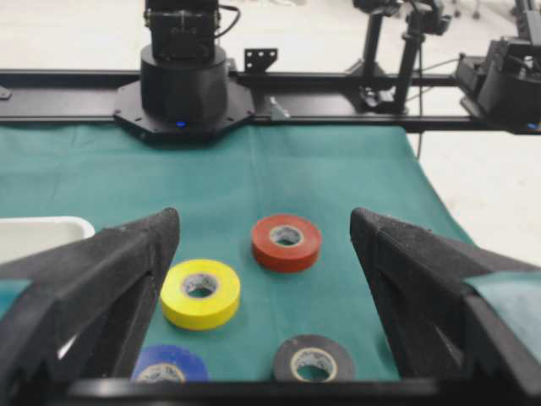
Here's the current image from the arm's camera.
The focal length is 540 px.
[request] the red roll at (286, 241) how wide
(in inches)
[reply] About 3 inches, judging by the image.
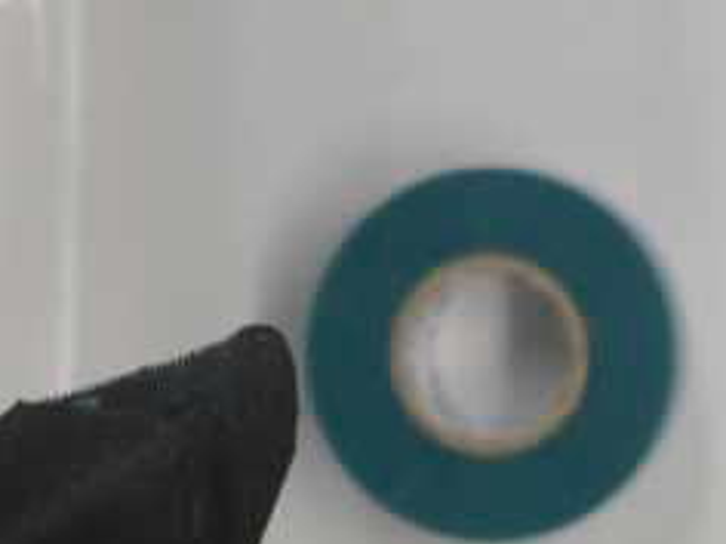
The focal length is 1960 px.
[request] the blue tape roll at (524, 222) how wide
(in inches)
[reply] About 3 inches, judging by the image.
